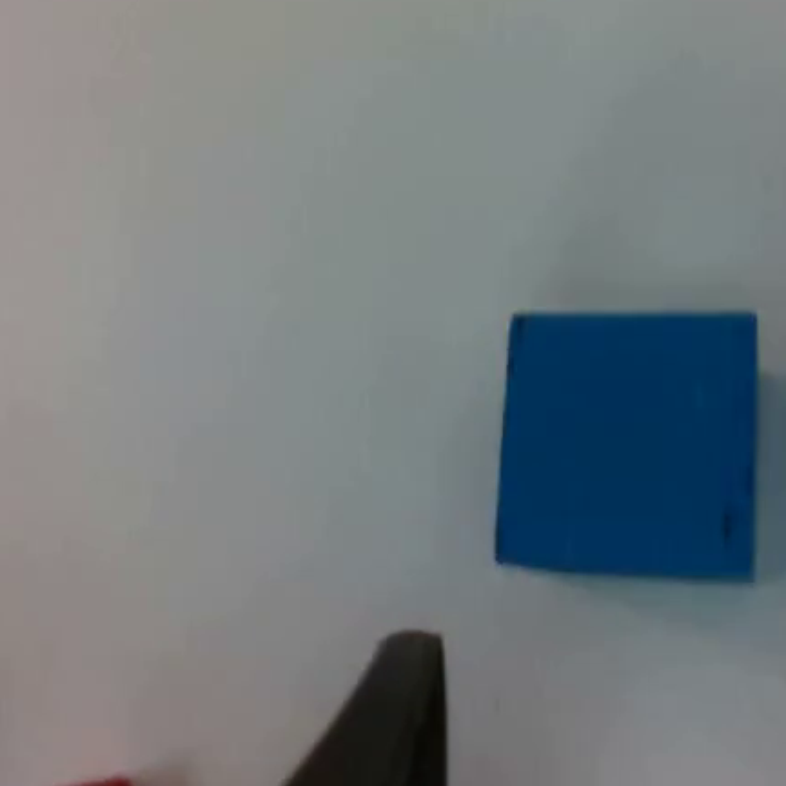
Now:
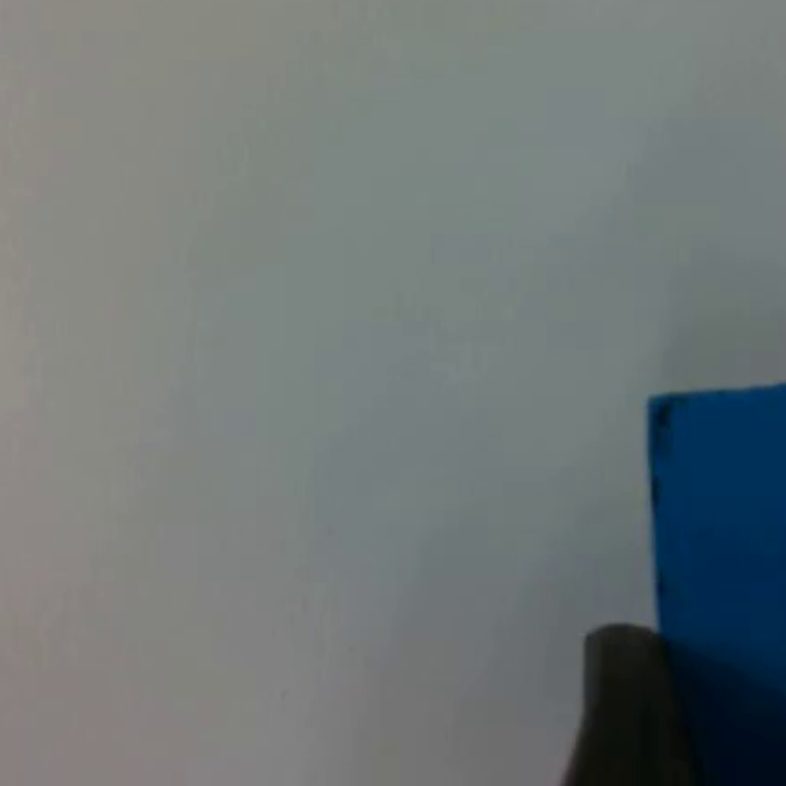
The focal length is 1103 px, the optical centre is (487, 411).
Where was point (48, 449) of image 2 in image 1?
[178, 358]
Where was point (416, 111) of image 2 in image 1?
[419, 124]
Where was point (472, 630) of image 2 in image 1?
[464, 468]
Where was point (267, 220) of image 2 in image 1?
[319, 200]
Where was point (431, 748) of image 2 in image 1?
[439, 538]
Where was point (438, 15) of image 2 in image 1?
[432, 53]
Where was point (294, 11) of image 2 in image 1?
[331, 47]
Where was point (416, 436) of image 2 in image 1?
[425, 347]
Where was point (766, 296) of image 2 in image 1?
[647, 254]
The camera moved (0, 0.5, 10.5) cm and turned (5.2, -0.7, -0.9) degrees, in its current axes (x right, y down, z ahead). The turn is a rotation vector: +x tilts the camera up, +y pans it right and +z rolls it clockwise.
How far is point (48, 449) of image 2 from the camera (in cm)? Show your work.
Match in image 1: (178, 358)
Lens distortion: small
With the camera's turn undone = (178, 358) rotated by (-5.2, 0.7, 0.9) degrees = (193, 453)
Shift in x = 193 - 48 = 145 px
Pixels from centre = 193 - 487 = -294 px
Depth = (focal length * move right - pixels from centre * move ahead) / shift = (1103 * 0 - (-294) * 10.5) / 145 = (0 - (-3087)) / 145 = 3087 / 145 = 21.3 cm
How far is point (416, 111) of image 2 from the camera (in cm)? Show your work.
Match in image 1: (419, 124)
Lens distortion: small
With the camera's turn undone = (419, 124) rotated by (-5.2, 0.7, 0.9) degrees = (437, 228)
Shift in y = 228 - 111 = 117 px
Pixels from centre = 228 - 411 = -183 px
Depth = (focal length * move down - pixels from centre * move ahead) / shift = (1103 * 0.5 - (-183) * 10.5) / 117 = (551.5 - (-1921.5)) / 117 = 2473 / 117 = 21.1 cm
